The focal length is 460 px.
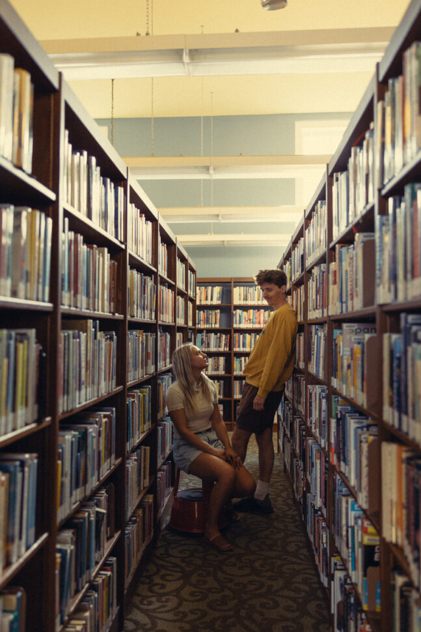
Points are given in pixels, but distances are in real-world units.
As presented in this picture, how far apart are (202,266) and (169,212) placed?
7.37ft

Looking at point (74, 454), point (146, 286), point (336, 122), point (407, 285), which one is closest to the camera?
point (407, 285)

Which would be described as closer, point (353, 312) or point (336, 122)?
point (353, 312)

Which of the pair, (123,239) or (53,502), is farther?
(123,239)

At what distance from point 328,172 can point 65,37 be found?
12.1ft

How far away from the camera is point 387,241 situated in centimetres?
130

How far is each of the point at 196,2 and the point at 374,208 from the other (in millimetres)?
3537

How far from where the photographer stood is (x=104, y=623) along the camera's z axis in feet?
6.03

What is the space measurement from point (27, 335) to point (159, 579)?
1.90 metres

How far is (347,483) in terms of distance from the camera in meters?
1.81

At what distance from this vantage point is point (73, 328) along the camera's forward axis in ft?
5.52

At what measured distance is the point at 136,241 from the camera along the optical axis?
8.39 ft

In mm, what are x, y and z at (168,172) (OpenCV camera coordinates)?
(-338, -1139, 3670)

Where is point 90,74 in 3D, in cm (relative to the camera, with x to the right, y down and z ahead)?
(-64, -128, 244)

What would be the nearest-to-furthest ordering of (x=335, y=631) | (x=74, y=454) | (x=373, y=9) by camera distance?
(x=74, y=454) → (x=335, y=631) → (x=373, y=9)

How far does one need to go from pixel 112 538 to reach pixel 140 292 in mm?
1267

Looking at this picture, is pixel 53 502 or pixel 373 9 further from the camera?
pixel 373 9

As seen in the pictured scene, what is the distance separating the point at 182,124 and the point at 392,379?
610 cm

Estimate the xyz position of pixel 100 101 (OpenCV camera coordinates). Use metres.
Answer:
(-1.42, -2.77, 5.94)

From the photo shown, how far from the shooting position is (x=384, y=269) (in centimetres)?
131

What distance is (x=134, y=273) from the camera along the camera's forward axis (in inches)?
97.8

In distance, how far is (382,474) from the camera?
129 centimetres

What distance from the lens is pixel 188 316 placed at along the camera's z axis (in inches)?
212
